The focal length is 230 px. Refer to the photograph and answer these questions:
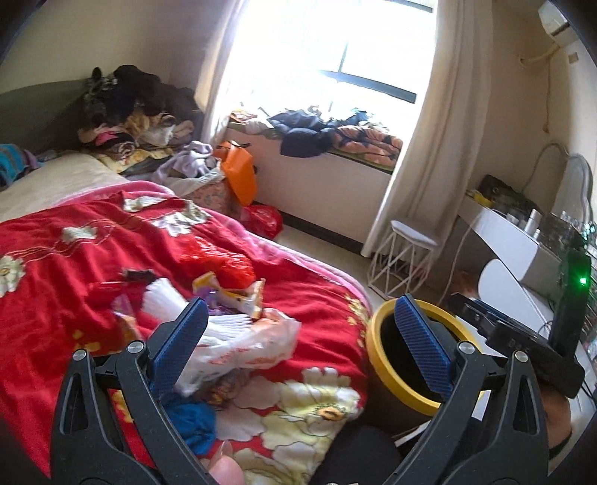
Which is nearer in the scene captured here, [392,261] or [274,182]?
[392,261]

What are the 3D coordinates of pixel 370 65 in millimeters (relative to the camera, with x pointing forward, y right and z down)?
(1759, 730, -1742)

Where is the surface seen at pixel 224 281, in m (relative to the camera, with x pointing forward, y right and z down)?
(0.337, -0.115, 0.067)

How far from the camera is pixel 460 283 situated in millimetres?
1094

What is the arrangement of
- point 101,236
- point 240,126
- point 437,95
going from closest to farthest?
point 101,236 → point 437,95 → point 240,126

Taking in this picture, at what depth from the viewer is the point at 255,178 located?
167.4 cm

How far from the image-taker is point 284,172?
1732 millimetres

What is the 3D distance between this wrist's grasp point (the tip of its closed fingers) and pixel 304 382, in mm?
194

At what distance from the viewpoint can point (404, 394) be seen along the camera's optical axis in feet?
0.76

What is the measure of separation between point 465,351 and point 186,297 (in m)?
0.36

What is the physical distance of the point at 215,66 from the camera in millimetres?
1436

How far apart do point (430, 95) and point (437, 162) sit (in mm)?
436

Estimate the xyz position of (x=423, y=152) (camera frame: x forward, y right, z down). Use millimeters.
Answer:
(1190, 763, -519)

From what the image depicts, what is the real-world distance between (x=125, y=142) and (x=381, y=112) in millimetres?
2233

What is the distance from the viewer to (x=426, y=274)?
1.22 m

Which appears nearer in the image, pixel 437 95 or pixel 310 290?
pixel 310 290

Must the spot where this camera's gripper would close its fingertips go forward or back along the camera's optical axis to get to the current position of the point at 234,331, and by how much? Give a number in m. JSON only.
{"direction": "forward", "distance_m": 0.130}

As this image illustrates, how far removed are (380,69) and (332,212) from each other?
160.5 cm

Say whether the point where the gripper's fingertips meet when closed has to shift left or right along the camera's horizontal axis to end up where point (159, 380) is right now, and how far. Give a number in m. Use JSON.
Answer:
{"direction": "left", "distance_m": 0.049}

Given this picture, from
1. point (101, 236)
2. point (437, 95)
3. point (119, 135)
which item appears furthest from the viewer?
point (119, 135)

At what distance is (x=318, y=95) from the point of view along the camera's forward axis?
6.763 feet

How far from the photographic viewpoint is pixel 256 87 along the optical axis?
212.0 centimetres

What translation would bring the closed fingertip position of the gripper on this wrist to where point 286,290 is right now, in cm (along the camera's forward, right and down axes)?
(27.9, -2.3, 6.1)

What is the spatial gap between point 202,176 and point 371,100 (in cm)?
173.8

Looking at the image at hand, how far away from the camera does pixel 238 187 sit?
5.211ft

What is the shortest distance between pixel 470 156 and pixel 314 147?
1.08 meters
